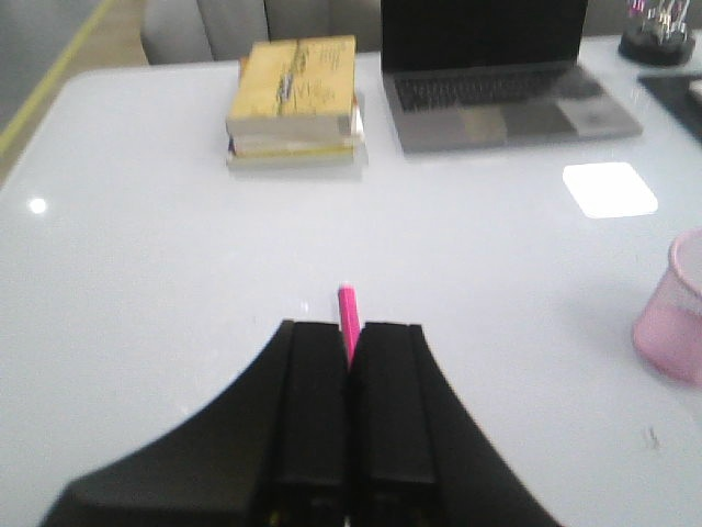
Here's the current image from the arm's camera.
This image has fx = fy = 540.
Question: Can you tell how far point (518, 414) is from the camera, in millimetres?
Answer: Roughly 414 millimetres from the viewpoint.

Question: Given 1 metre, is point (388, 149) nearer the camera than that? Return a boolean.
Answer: true

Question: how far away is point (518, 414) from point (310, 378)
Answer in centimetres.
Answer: Roughly 36.4 centimetres in a straight line.

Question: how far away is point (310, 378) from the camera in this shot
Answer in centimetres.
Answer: Around 9.4 centimetres.

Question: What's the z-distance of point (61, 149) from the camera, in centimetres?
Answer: Its depth is about 69.6 centimetres.

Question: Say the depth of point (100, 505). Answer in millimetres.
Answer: Maybe 57 millimetres.

